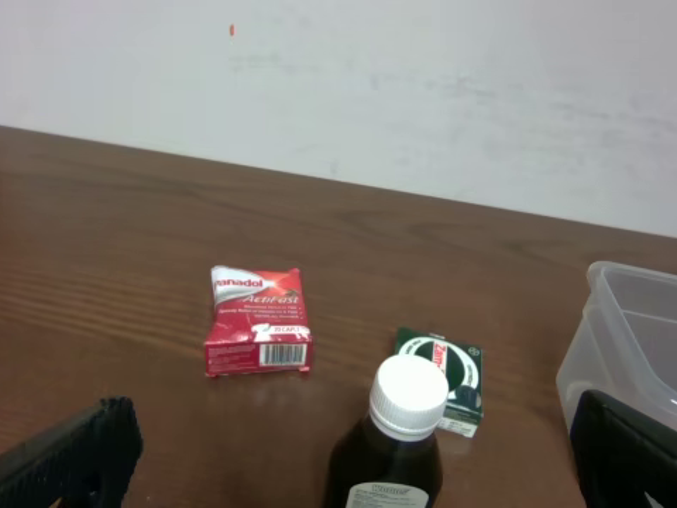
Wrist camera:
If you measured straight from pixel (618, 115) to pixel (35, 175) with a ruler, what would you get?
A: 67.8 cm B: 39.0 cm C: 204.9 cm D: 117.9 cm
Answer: A
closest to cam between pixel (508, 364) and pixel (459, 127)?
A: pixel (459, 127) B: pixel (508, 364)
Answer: B
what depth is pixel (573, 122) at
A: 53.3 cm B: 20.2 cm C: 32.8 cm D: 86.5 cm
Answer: A
